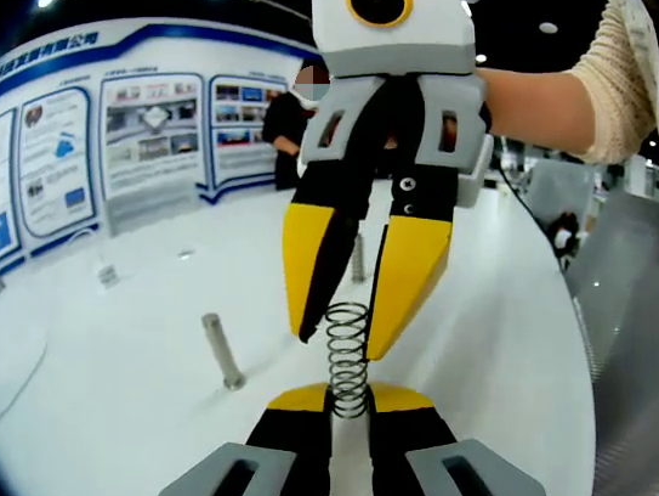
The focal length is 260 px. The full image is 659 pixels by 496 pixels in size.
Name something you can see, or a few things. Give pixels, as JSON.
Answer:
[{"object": "white table", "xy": [134, 426]}]

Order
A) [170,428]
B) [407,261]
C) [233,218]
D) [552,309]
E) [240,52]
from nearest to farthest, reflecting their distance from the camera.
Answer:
[407,261]
[170,428]
[552,309]
[233,218]
[240,52]

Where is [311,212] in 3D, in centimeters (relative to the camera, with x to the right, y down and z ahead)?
(-0.6, -1.3, 9.0)

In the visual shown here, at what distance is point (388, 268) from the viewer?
74 millimetres

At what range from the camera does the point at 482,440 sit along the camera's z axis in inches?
3.83

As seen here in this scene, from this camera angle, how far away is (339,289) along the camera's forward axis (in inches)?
11.29

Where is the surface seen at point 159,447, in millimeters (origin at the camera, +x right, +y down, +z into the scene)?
(-109, 121, 96)

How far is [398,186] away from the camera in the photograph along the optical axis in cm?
8.2

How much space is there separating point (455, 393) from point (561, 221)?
1.21m

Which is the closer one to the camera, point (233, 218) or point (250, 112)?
point (233, 218)

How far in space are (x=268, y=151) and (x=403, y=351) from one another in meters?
2.60

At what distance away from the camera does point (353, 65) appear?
0.348 ft

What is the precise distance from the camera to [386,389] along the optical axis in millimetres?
88

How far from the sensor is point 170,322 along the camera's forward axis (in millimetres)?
230

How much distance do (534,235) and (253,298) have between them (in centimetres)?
59.8

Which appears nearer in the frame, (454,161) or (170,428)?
(454,161)

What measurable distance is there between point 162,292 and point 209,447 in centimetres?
25.4

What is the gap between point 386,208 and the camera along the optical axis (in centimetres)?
73.0
